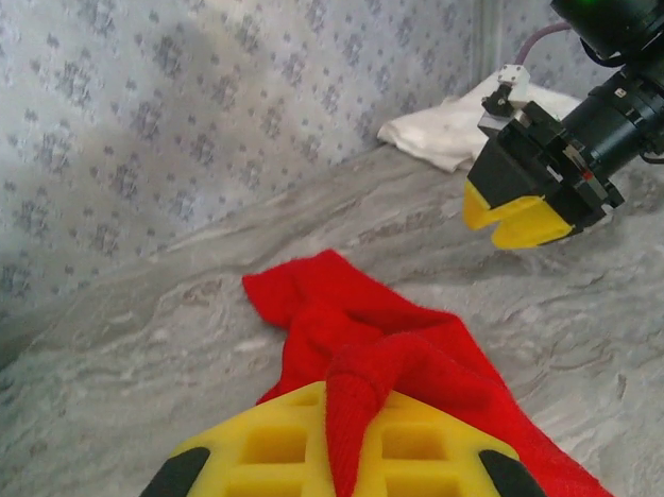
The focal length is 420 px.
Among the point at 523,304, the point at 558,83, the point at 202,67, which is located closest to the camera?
the point at 523,304

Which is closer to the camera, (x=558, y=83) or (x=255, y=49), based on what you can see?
(x=255, y=49)

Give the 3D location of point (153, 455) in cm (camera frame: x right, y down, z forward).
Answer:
(-14.6, 16.9, 33.9)

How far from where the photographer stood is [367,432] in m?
0.068

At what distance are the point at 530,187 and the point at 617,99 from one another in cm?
8.6

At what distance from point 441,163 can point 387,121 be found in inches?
7.69

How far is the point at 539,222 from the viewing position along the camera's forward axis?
1.156 feet

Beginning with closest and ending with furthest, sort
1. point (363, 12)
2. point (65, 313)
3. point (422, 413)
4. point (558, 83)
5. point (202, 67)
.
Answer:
1. point (422, 413)
2. point (65, 313)
3. point (202, 67)
4. point (363, 12)
5. point (558, 83)

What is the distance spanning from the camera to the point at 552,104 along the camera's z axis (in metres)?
0.706

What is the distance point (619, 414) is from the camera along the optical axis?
29.8 centimetres

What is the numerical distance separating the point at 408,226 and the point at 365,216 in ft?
0.219

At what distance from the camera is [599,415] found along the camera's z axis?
11.81 inches

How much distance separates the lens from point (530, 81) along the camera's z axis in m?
0.805

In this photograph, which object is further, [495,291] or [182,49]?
[182,49]

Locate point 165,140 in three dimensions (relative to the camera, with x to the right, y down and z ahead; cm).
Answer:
(-22.8, -14.8, 57.2)

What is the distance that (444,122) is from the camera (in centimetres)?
71.8

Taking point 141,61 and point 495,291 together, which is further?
point 141,61

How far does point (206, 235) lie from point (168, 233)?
0.216ft

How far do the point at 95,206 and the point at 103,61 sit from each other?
0.599 feet

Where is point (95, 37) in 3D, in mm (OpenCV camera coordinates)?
(-275, -245, 483)

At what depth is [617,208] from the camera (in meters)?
0.490

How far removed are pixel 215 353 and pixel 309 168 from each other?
40.1cm

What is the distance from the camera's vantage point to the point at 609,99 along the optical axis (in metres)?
0.290
